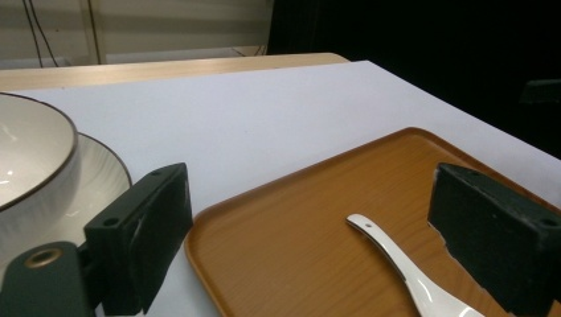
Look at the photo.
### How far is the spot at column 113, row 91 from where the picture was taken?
13.1 inches

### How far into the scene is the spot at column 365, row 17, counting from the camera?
47.8 inches

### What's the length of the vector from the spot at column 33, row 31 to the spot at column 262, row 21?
42.5 inches

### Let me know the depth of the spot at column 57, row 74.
14.6 inches

